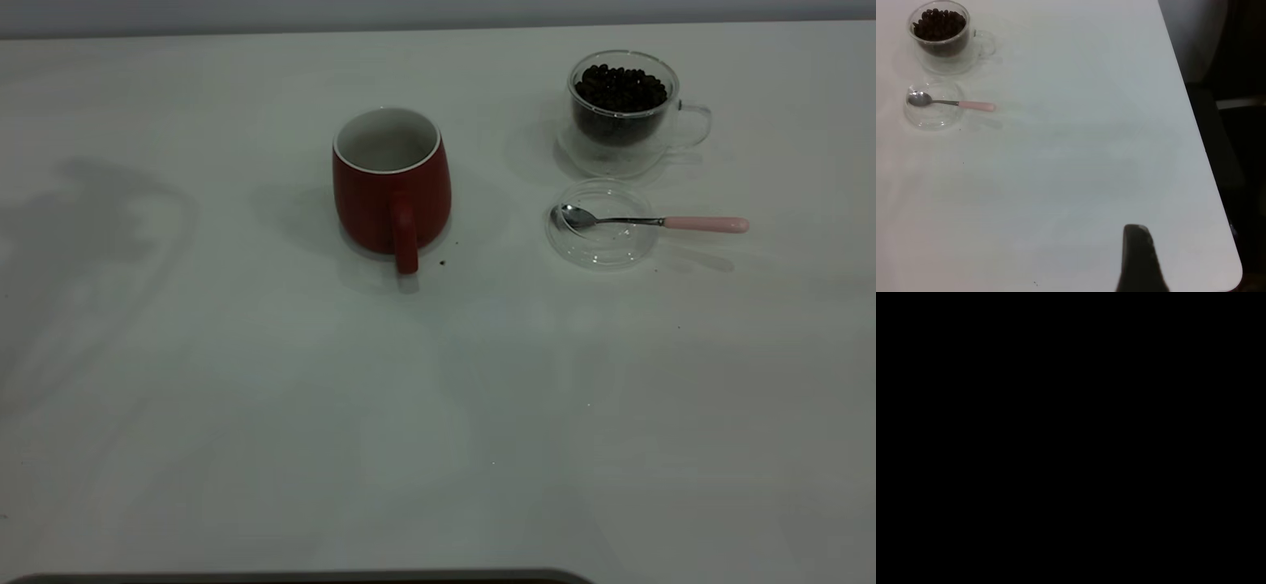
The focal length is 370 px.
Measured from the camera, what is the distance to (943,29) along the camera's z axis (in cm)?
54.7

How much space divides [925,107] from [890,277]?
23.9cm

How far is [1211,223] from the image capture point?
478mm

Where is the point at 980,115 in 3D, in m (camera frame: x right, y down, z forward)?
(-0.128, -0.051, 0.545)

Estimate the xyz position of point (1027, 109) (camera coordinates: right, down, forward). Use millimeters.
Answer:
(-60, -61, 553)

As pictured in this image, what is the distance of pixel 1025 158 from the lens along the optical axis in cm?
51.3

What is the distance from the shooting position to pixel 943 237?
0.46 m

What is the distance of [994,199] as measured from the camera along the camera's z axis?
0.48 metres

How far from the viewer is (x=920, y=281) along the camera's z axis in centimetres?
43.2

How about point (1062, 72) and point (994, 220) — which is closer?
point (994, 220)

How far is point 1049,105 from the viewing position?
55.8cm

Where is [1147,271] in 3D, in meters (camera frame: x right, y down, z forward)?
(0.020, 0.031, 0.094)

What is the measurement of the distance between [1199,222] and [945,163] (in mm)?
343

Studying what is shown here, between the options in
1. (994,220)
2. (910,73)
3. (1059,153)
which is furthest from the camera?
(910,73)

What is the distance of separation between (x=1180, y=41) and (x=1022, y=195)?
0.76m

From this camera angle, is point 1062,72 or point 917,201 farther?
point 1062,72

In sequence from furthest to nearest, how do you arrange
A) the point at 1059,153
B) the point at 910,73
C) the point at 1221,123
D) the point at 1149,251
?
the point at 1221,123 > the point at 910,73 > the point at 1059,153 > the point at 1149,251

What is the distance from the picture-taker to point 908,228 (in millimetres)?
461

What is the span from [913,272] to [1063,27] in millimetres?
442

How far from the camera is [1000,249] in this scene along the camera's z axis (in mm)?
452

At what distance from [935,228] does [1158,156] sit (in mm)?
309

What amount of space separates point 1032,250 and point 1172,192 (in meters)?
0.20

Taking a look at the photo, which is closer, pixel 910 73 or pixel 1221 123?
pixel 910 73
